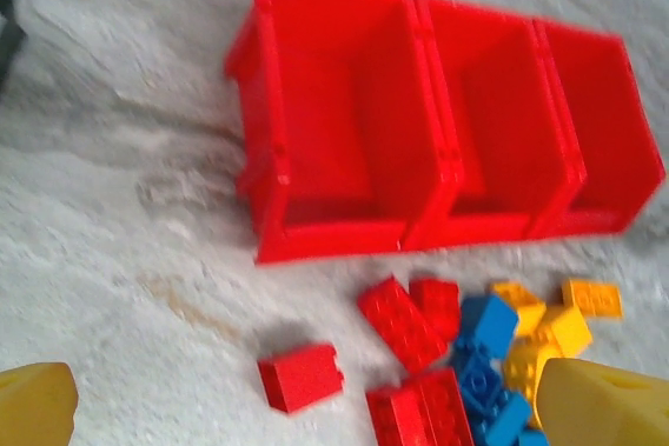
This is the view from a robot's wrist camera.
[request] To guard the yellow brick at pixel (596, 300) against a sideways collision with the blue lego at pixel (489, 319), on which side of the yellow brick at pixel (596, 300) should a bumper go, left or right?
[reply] left
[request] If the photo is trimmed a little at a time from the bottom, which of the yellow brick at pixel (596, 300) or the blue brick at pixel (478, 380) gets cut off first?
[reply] the blue brick
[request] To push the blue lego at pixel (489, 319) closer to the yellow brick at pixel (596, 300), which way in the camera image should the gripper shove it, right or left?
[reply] right
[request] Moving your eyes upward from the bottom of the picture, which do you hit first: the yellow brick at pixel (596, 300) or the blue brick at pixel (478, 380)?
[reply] the blue brick
